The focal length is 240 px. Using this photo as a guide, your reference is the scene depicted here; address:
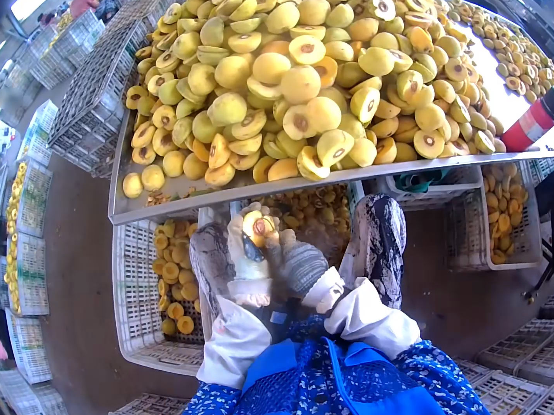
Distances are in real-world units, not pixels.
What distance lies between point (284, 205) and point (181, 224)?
431 mm

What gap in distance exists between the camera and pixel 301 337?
39.2 centimetres

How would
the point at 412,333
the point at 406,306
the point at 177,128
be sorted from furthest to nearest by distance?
1. the point at 406,306
2. the point at 177,128
3. the point at 412,333

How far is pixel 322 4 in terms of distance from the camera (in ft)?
1.071

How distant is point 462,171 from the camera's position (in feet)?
2.109

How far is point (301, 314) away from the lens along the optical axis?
48.7 cm

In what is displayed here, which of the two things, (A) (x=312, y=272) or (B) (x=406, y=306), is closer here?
(A) (x=312, y=272)

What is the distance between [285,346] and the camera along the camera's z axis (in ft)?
0.923

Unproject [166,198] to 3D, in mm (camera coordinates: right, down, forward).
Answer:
(-255, -22, 509)

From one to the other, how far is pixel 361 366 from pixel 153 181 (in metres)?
0.540

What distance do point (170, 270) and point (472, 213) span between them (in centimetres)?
109.4

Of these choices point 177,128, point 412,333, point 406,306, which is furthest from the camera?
point 406,306

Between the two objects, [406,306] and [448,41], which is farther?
[406,306]

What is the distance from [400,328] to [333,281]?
131mm

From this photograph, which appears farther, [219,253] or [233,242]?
[219,253]

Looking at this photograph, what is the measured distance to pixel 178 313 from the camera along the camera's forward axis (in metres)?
0.786

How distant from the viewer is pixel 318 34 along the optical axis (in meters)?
0.354

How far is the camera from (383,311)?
319 mm

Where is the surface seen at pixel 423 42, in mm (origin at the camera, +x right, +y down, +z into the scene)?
(274, -334, 319)

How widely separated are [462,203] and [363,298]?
665 millimetres

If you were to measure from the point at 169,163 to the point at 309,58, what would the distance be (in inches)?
14.48

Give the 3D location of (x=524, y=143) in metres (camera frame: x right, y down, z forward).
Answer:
(0.652, -0.183, 0.357)

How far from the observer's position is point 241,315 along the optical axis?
1.071 ft
